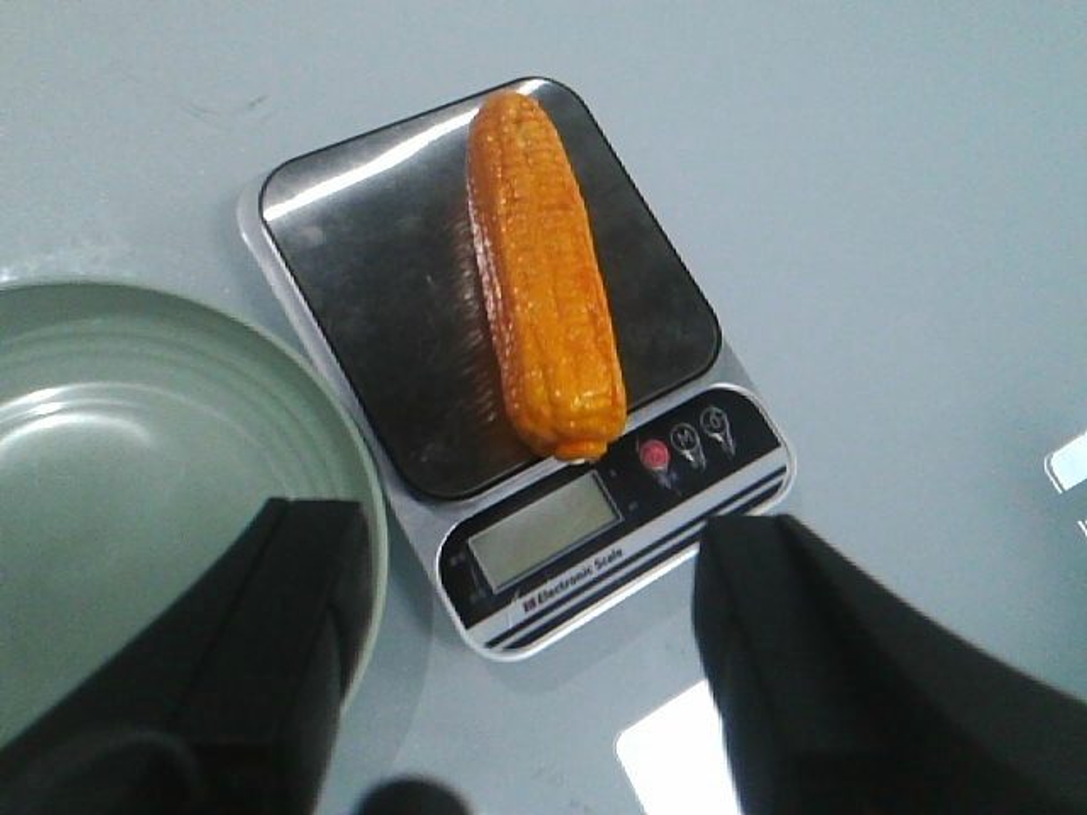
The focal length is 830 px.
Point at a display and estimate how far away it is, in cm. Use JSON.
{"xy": [552, 525], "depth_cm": 29.5}
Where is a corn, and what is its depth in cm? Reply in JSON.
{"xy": [564, 394], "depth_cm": 25.5}
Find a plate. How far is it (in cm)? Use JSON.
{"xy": [157, 416], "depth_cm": 29.4}
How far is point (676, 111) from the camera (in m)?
0.396
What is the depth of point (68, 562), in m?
0.276
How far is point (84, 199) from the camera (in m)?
0.322
